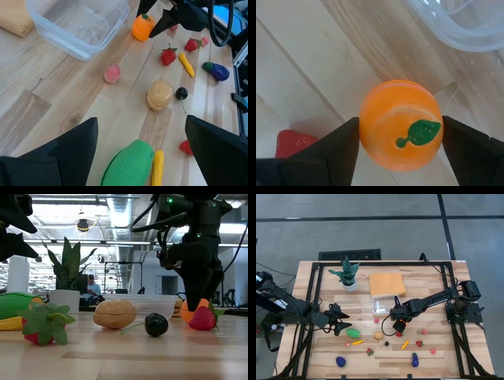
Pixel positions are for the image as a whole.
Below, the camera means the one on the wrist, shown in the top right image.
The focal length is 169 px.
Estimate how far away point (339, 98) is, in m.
0.13
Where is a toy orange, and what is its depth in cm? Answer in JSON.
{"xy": [400, 124], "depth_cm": 8.7}
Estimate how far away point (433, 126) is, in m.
0.09
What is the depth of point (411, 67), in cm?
12.3
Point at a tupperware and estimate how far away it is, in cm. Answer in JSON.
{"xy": [476, 23], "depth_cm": 11.3}
